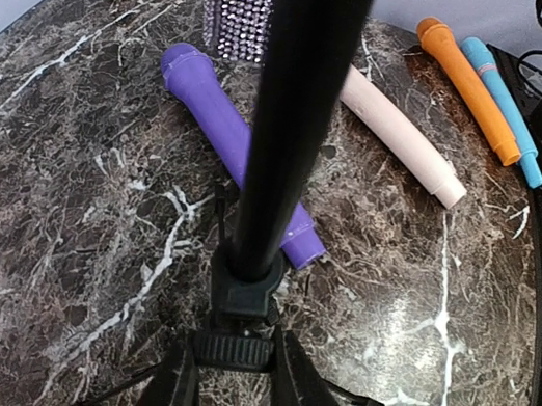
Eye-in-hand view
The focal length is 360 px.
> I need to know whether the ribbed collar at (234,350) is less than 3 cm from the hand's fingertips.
Yep.
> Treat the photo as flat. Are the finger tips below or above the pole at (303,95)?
The finger tips appear below the pole at (303,95) in the photo.
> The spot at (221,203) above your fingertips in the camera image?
Yep.
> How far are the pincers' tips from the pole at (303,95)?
It's 82 mm.
